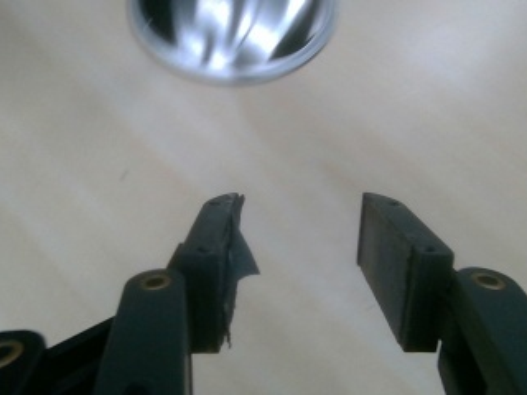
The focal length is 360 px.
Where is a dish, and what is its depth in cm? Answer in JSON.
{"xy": [233, 32], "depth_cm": 24.2}
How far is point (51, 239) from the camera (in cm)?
19.4
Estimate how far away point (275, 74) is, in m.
0.237
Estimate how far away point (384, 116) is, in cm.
23.3
